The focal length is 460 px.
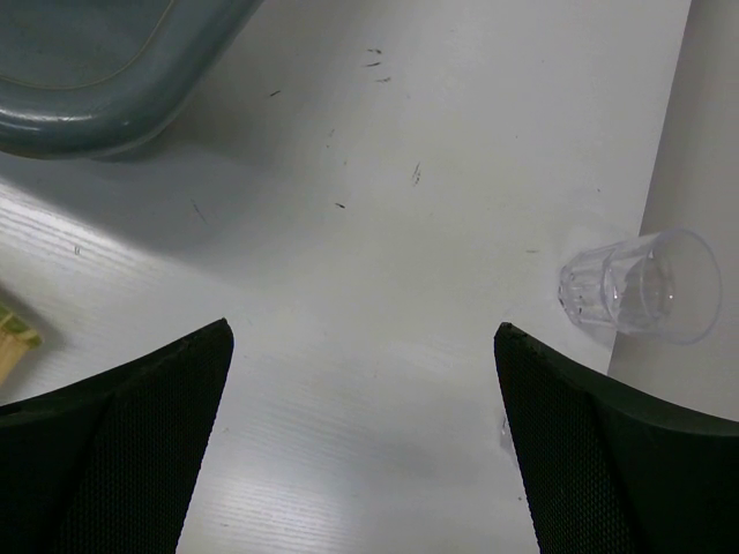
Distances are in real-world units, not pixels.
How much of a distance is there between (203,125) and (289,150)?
0.184 feet

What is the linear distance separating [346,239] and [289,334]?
0.08 meters

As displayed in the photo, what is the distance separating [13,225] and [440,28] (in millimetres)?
322

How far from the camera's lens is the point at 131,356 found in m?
0.27

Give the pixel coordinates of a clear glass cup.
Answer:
(641,286)

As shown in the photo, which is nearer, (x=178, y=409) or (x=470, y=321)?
(x=178, y=409)

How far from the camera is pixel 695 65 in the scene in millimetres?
477

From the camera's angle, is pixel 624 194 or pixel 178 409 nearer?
pixel 178 409

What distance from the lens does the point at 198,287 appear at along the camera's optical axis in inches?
11.21

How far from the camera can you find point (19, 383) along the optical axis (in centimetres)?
25.0

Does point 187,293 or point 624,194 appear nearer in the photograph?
point 187,293

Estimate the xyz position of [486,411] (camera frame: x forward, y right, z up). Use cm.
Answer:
(35.3, 8.3, -10.8)

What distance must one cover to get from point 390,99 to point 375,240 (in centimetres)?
10.7

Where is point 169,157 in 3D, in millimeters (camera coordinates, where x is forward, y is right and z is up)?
(283, -132, 73)

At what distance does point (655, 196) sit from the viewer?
17.14 inches

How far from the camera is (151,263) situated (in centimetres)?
27.6

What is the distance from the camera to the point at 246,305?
29.4 cm

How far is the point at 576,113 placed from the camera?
40.1 cm
